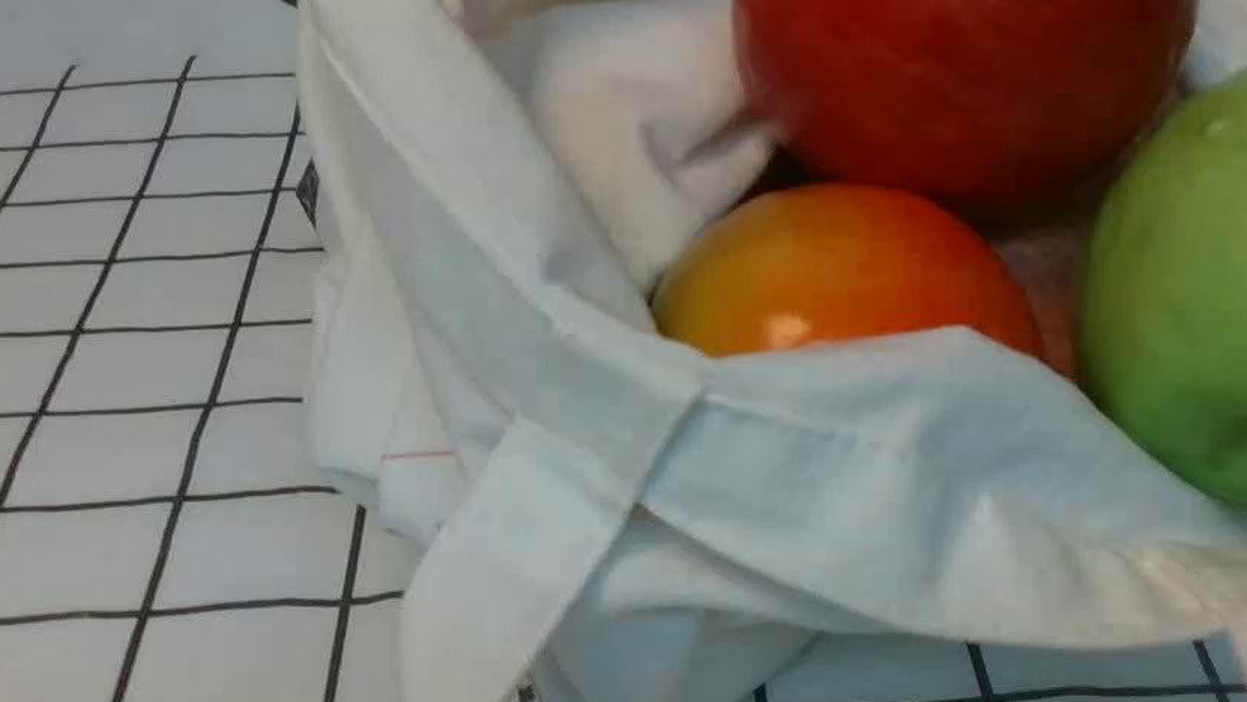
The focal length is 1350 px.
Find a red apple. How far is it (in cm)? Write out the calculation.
Pixel: (959, 50)
Edges: (741, 72), (1177, 72)
Size in pixels = 1177 - 741 = 436 px
Actual size: about 7.4 cm
Distance from the camera = focal length * actual size / size in pixels = 1350 * 7.4 / 436 = 22.9 cm
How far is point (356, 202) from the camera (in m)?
0.238
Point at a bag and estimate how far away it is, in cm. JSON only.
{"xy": [678, 508], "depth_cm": 20.1}
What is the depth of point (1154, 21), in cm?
22.3
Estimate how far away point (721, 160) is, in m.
0.257
